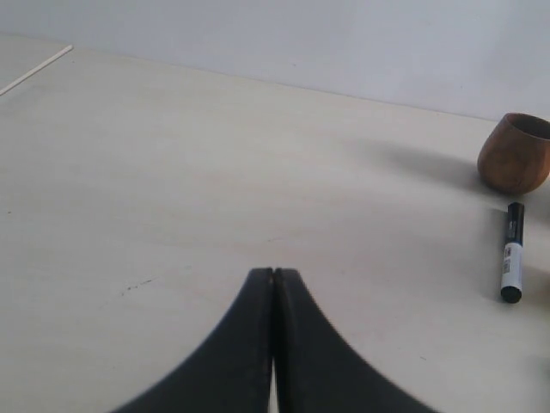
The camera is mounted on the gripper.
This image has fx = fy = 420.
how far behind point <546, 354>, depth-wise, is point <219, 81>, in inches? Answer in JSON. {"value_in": 13.8}
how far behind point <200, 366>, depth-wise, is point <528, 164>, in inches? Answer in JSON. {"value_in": 14.8}
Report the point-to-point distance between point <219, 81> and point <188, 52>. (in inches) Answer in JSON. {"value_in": 2.8}
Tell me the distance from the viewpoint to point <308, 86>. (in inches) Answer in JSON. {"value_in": 26.6}
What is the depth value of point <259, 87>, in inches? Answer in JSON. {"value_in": 25.9}
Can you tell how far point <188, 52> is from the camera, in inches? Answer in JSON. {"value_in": 26.4}
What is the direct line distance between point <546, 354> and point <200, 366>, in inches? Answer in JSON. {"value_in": 12.9}
